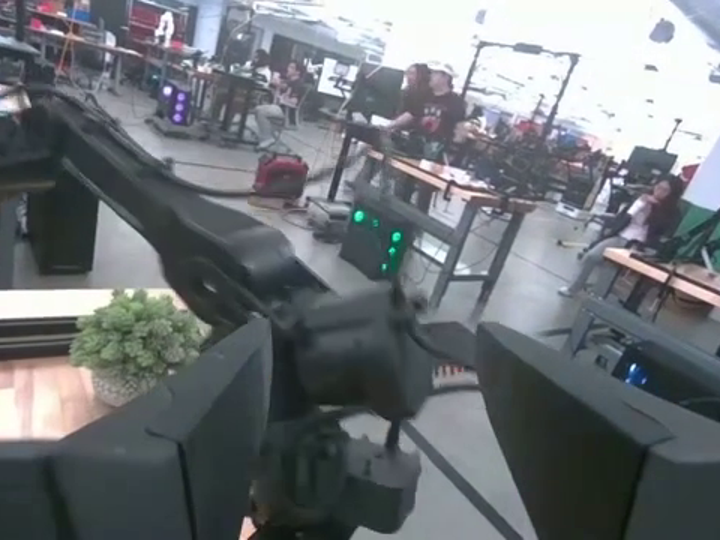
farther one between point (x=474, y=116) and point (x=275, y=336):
point (x=474, y=116)
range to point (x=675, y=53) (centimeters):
469
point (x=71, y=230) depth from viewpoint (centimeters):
241
